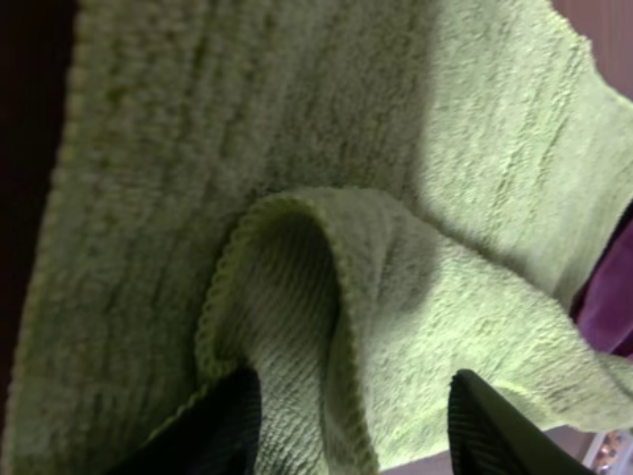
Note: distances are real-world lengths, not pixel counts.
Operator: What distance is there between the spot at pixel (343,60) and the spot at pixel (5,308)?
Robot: 6.9 cm.
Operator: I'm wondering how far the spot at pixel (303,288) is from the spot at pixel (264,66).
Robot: 4.3 cm.
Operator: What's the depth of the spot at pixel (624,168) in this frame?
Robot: 22.6 cm.
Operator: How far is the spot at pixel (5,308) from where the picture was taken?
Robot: 6.4 cm.
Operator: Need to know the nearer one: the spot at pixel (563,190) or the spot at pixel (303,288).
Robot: The spot at pixel (303,288).
